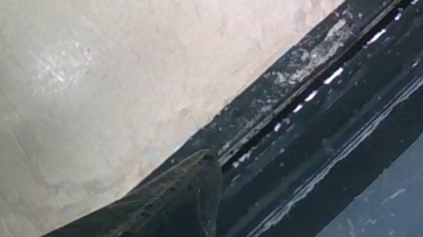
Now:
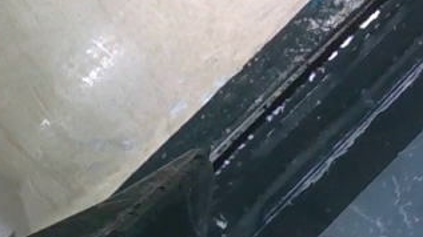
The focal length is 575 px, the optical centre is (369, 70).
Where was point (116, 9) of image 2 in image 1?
[99, 65]
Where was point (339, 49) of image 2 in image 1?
[304, 102]
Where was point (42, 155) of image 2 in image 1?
[18, 197]
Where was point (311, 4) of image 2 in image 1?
[280, 60]
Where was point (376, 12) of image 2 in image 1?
[340, 69]
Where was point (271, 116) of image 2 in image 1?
[237, 162]
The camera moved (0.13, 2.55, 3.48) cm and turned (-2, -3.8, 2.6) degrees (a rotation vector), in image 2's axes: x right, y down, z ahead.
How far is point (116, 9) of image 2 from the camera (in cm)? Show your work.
In image 1: (99, 65)
Lens distortion: small
Corrected for the turn = (99, 65) rotated by (2, 3.8, -2.6) degrees = (144, 56)
Shift in y = 56 - 9 = 47 px
Pixels from centre = 56 - 70 = -14 px
Depth = (focal length * move down - pixels from centre * move ahead) / shift = (575 * 2.55 - (-14) * 3.48) / 47 = (1466.25 - (-48.72)) / 47 = 1514.97 / 47 = 32.2 cm
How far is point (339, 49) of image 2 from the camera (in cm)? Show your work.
In image 1: (304, 102)
Lens distortion: small
Corrected for the turn = (304, 102) rotated by (2, 3.8, -2.6) degrees = (343, 84)
Shift in y = 84 - 49 = 35 px
Pixels from centre = 84 - 70 = 14 px
Depth = (focal length * move down - pixels from centre * move ahead) / shift = (575 * 2.55 - 14 * 3.48) / 35 = (1466.25 - 48.72) / 35 = 1417.53 / 35 = 40.5 cm
